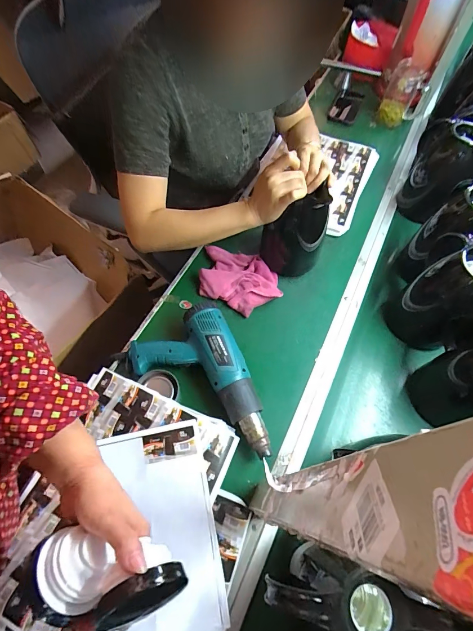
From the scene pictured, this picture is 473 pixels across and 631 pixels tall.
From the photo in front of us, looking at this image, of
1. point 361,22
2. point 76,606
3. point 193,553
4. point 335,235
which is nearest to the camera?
point 76,606

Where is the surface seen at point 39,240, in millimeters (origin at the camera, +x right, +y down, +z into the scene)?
(-761, -290, 1276)

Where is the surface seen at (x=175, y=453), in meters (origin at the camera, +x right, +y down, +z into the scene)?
(-0.091, 0.206, 0.493)

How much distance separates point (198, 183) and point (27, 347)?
0.54 meters

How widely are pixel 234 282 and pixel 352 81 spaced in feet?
3.03

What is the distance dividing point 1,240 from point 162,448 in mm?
1246

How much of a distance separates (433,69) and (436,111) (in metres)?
0.11

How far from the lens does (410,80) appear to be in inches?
37.98

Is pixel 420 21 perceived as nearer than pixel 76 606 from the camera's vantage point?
No

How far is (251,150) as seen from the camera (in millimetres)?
760

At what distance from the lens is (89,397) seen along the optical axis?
367 millimetres

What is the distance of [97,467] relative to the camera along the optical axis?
0.34m

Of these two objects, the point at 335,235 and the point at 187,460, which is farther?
the point at 335,235

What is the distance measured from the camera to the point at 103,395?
1.758ft

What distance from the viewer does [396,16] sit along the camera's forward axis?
3.744 feet

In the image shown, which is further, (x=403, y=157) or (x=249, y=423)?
(x=403, y=157)

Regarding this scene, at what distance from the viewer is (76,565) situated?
0.29 meters

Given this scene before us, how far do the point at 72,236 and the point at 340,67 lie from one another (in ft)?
3.51

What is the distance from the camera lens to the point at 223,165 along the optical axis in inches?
27.10

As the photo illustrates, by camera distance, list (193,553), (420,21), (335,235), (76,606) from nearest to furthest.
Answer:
(76,606), (193,553), (335,235), (420,21)

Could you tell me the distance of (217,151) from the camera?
0.66m

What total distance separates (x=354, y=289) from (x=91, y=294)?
3.331 ft

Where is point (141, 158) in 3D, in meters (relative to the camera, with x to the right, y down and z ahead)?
(-0.164, -0.270, 0.567)
